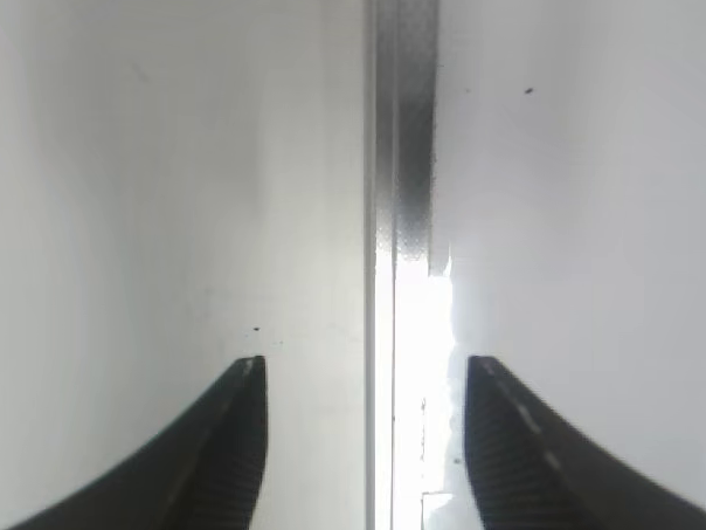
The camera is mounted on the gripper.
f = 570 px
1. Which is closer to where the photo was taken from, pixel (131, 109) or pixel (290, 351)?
Pixel (131, 109)
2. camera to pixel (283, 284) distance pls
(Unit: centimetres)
17.8 cm
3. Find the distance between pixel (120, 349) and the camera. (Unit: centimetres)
18.4 cm
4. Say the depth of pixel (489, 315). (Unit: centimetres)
18.0 cm
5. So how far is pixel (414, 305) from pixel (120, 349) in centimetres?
9.4 cm
